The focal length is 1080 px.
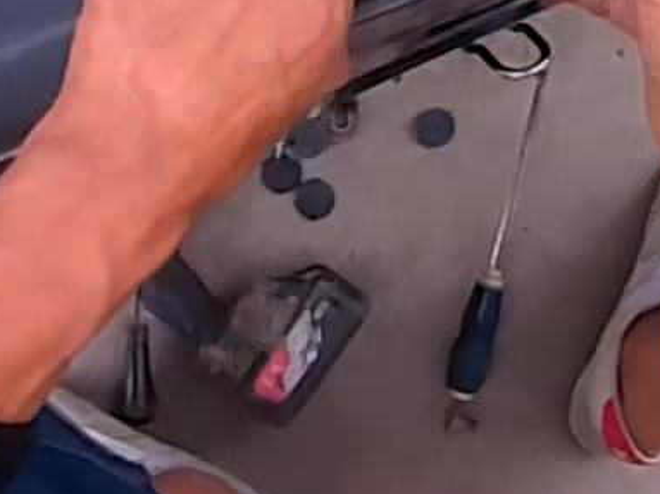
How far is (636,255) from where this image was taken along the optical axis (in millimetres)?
782

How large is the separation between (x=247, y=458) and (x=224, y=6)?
0.504 m

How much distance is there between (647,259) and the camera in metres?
0.777

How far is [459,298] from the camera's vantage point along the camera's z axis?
811 millimetres

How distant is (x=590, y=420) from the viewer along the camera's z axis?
78.6 centimetres

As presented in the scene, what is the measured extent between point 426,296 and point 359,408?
9.9cm

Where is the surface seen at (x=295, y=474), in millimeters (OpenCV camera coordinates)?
(-26, 171, 808)

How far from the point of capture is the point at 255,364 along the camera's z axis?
0.746m

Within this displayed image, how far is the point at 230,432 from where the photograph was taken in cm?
81.2

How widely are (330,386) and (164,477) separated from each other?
0.501 ft

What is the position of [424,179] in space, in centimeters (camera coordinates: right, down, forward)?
(7.2, -5.1, 81.1)

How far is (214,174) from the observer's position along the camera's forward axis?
1.280 ft

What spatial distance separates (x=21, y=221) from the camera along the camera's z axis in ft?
1.212

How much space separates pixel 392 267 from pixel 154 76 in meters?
0.460

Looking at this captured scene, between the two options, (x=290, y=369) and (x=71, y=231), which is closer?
(x=71, y=231)

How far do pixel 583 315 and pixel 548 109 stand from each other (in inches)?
6.18

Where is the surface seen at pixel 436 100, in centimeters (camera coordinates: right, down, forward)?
(8.2, -11.1, 81.7)

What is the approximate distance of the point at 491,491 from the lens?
799 millimetres

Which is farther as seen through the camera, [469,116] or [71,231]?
[469,116]

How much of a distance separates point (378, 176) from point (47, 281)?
47.0 centimetres
